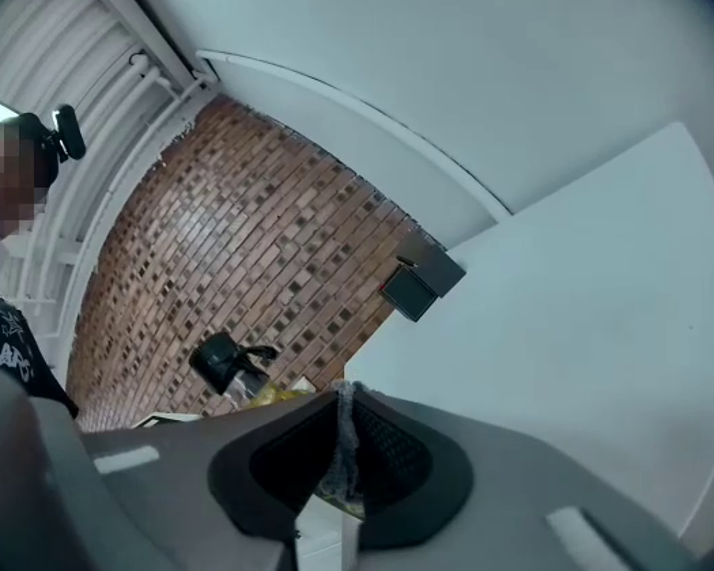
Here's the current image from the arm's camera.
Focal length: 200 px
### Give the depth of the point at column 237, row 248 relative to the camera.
815 millimeters

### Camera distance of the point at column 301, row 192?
832 millimeters

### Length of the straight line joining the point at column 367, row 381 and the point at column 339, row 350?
390 millimeters

